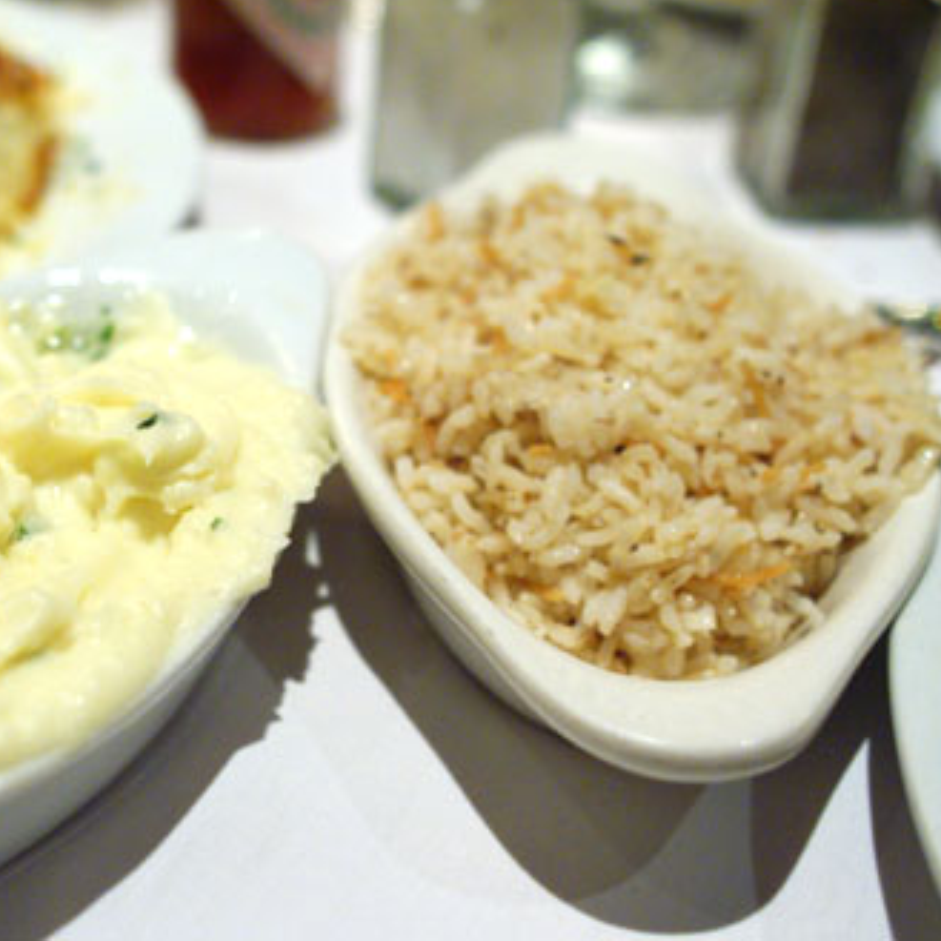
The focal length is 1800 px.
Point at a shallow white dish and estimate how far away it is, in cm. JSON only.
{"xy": [576, 685], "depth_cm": 35.3}
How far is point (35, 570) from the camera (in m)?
0.360
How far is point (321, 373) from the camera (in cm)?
43.4
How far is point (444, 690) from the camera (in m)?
0.415
